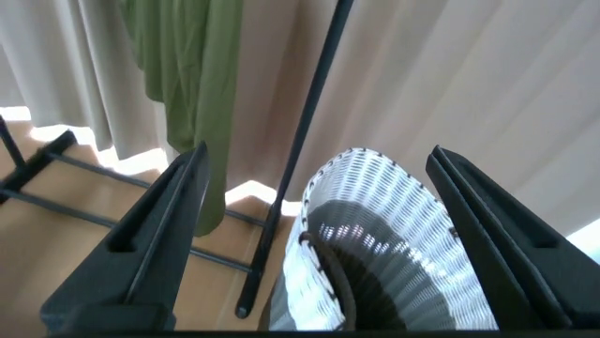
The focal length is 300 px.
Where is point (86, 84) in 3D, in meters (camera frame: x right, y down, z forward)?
(-0.581, -0.234, 0.810)

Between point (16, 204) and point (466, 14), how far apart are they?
117.7 cm

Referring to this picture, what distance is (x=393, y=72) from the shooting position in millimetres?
696

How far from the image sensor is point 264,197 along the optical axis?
1008 mm

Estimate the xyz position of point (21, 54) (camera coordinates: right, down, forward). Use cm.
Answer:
(-69.7, -29.0, 73.8)

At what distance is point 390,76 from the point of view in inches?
27.72

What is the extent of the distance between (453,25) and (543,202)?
546 millimetres

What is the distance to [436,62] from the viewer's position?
0.652 meters

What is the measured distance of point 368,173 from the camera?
716mm

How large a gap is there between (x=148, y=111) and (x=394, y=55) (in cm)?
67.9

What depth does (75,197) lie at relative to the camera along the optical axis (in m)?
0.844

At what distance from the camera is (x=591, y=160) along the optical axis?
0.678m

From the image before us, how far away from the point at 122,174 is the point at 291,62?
2.089ft

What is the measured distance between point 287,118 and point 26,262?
732mm

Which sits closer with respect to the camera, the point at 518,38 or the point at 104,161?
the point at 518,38

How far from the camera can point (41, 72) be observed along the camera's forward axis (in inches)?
30.17

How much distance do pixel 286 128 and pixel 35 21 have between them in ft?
2.058

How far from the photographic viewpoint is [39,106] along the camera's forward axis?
0.861 m

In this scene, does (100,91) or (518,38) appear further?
(100,91)

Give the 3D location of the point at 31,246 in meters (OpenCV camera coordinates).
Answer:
(-0.668, 0.190, 0.735)

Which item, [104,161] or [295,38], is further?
[104,161]
